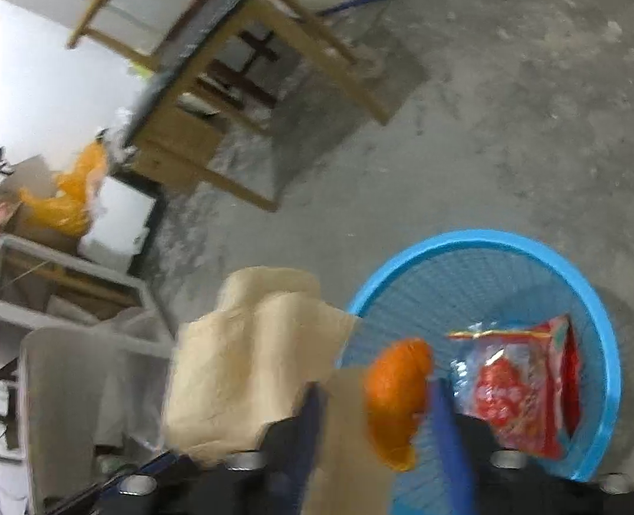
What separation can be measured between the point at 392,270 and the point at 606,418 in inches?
8.30

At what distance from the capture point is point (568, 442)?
215 mm

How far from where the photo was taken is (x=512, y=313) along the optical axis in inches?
12.80

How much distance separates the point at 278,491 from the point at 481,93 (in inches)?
27.02

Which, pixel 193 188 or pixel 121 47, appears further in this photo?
pixel 193 188

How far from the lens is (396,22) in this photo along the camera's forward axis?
857 mm

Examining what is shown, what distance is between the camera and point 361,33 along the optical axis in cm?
95.0

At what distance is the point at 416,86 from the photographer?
692mm

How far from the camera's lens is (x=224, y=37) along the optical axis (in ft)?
1.665

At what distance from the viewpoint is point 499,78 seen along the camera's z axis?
0.552 metres

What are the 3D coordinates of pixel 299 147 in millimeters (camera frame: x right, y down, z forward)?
(-51, -279, 894)

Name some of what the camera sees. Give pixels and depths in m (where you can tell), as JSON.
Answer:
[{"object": "cluttered shelf", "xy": [44, 270]}, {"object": "orange peel", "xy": [398, 394]}, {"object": "red snack packet", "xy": [515, 394], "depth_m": 0.287}]

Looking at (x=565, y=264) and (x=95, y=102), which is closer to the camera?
(x=565, y=264)

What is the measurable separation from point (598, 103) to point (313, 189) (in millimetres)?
587

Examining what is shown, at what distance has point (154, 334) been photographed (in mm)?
1042

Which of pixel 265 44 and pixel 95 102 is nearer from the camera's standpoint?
pixel 265 44

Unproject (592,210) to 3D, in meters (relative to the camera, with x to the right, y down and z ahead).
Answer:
(0.353, -0.074, 0.371)

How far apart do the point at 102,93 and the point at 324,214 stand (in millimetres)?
1665
